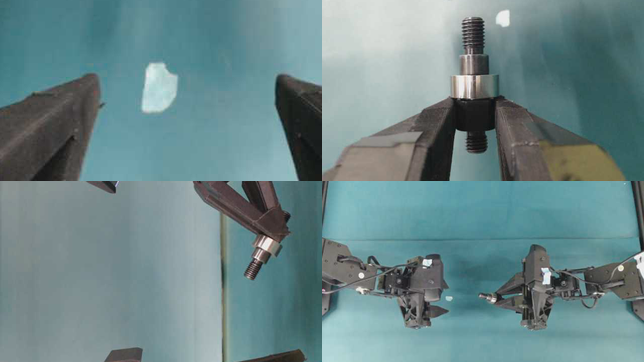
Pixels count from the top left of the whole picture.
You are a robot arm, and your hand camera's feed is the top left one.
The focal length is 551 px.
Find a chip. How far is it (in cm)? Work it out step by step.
Position in the image: (159, 88)
Edge pixels: (157, 113), (163, 63)
Size in pixels = sqrt((163 - 157)**2 + (113 - 63)**2) = 50 px
True size ~ 1.7 cm
Depth = focal length * true size / size in pixels = 551 * 1.7 / 50 = 18.7 cm
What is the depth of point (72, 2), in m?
0.186
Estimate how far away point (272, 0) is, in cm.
19.4
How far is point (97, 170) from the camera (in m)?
0.184
